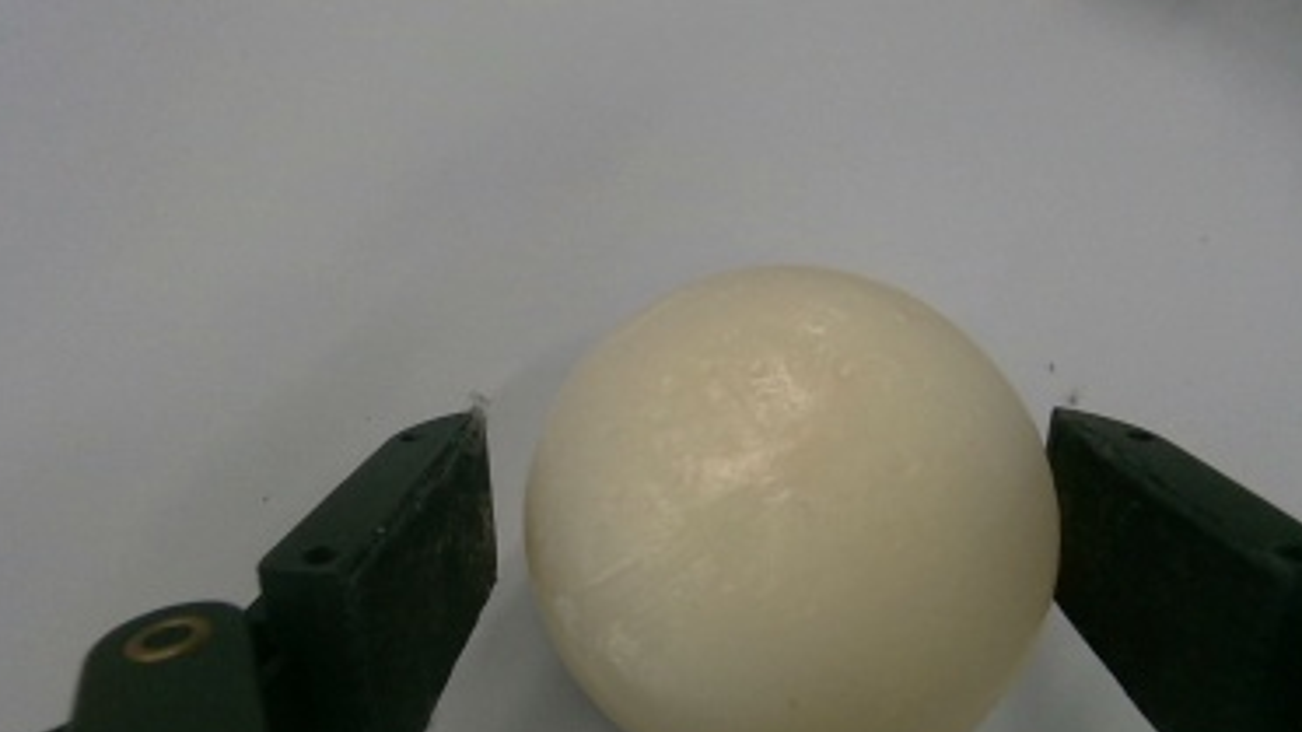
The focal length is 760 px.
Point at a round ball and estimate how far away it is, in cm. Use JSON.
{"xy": [792, 502], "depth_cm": 8.8}
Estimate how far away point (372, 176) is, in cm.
15.2
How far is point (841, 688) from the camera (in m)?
0.083
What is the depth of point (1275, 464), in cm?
12.9
